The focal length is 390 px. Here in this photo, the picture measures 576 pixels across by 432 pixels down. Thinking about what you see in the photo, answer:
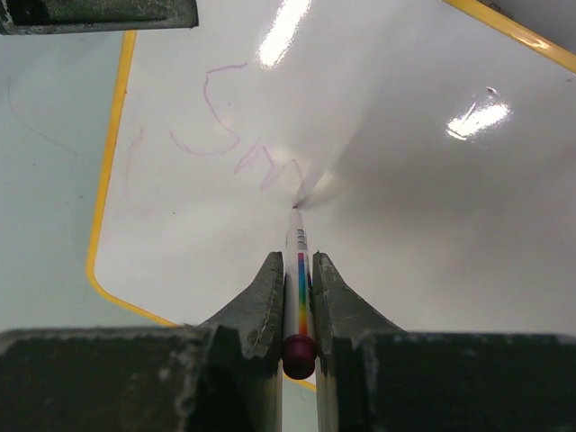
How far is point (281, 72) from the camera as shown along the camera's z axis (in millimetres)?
192

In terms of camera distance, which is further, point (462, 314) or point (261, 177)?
point (462, 314)

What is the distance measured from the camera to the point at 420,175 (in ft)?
0.675

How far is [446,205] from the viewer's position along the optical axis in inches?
8.36

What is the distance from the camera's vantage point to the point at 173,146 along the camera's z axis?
0.225m

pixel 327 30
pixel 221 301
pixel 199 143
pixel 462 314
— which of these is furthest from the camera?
pixel 221 301

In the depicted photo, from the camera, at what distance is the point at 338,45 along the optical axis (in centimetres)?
18.1

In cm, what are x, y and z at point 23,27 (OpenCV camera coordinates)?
(-11.9, -8.5, 17.8)

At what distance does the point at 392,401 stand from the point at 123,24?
20.7 centimetres

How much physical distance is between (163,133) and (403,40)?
0.136 metres

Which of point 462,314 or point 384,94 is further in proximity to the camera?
point 462,314

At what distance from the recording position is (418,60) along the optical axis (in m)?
0.177

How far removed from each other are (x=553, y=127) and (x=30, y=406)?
0.716 feet

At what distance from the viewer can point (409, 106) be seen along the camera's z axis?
7.42 inches

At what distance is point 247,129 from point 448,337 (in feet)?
0.622

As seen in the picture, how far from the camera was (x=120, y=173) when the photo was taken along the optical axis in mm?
241

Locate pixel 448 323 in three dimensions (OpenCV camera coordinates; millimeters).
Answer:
(113, 76, 267)

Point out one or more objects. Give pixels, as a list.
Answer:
- thin marker (297, 236)
